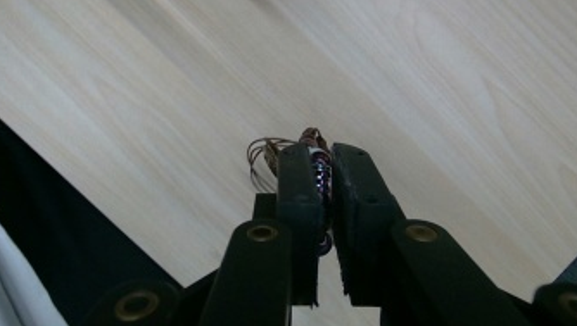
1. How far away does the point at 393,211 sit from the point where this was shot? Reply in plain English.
Roughly 7.8 cm.
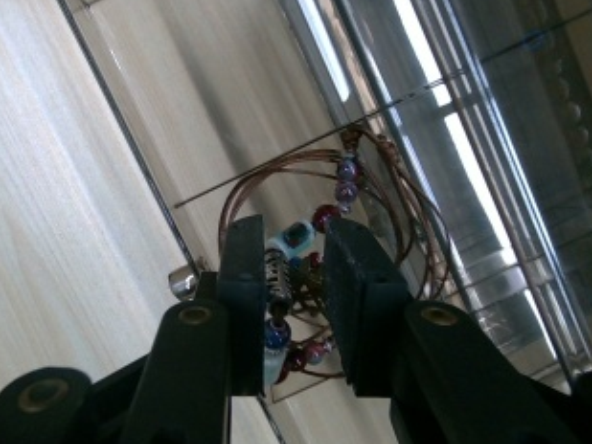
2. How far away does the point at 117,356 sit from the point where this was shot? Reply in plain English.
Roughly 20.7 cm.
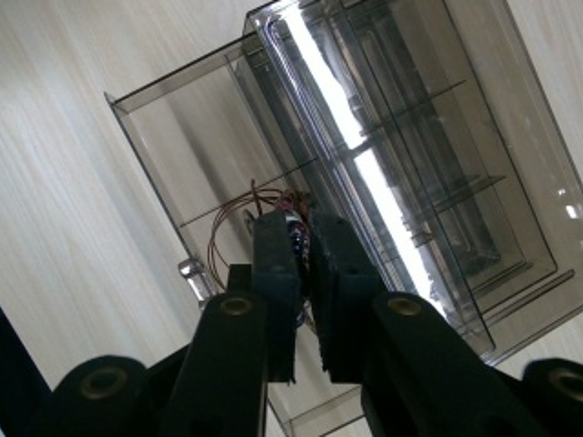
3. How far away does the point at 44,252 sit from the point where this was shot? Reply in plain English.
Roughly 27.8 cm.
